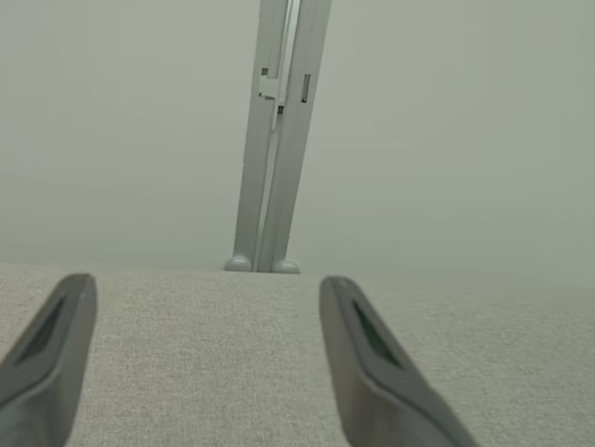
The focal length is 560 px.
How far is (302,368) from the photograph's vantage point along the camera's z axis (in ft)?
1.178

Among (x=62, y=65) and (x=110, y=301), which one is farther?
(x=62, y=65)

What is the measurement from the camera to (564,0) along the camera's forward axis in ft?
2.493

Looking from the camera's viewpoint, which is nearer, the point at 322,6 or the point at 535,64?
the point at 322,6

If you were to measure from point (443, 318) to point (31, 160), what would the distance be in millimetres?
539

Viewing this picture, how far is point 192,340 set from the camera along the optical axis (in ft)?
1.205

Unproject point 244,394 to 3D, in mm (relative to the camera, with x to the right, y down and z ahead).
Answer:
(-31, 102, 324)

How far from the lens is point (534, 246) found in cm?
89.7

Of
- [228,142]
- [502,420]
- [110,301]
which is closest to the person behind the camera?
[502,420]

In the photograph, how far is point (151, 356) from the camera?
1.121ft

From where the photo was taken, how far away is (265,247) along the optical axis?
2.657 feet

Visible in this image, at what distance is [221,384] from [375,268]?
549mm

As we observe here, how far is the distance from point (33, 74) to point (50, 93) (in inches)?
1.18

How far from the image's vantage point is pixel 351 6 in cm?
70.6

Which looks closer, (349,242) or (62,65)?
(62,65)

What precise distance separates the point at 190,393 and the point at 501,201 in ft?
2.142

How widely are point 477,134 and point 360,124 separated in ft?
0.529

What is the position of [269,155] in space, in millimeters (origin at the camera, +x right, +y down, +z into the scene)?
(-39, -91, 762)

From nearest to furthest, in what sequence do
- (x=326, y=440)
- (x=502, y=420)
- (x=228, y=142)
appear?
1. (x=326, y=440)
2. (x=502, y=420)
3. (x=228, y=142)

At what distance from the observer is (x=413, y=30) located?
73.3 cm

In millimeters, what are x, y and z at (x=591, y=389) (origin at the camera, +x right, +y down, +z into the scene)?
(193, 111, 398)

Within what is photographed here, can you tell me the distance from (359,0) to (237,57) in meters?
0.158

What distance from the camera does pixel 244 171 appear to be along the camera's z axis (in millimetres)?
762
